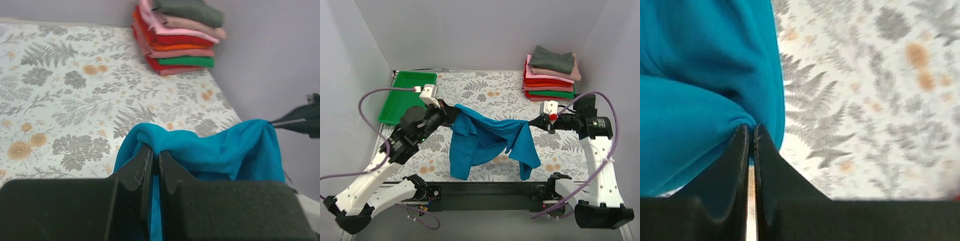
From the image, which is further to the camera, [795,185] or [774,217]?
[795,185]

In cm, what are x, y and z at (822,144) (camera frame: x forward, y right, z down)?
(48.2, 2.7, 3.0)

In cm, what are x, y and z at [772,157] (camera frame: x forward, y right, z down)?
(10.9, -0.8, 1.0)

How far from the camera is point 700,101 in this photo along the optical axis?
15.5 centimetres

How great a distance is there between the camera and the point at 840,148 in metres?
0.491

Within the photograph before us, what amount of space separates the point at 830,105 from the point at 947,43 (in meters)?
0.244

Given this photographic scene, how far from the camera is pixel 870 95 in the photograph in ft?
1.736

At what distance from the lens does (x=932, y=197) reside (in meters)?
0.530

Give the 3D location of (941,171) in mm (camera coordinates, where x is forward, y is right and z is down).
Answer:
(546, 190, 68)

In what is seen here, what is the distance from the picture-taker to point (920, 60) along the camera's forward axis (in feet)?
1.904

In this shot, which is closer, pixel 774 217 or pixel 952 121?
pixel 774 217

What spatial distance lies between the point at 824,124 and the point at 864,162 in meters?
0.071

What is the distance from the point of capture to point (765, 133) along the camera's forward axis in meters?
0.133

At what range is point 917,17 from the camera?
600 mm

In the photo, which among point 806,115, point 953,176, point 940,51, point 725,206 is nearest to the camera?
point 725,206

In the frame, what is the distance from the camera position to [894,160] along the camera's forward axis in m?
0.520

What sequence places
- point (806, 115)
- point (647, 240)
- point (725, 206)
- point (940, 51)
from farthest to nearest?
point (940, 51) > point (806, 115) > point (725, 206) > point (647, 240)

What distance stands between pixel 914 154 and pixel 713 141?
0.428 metres

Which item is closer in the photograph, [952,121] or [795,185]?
[795,185]

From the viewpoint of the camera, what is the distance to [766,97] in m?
0.159

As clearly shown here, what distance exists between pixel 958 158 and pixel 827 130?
8.07 inches

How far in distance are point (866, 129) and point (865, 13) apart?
176 millimetres

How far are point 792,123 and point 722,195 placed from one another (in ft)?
1.280
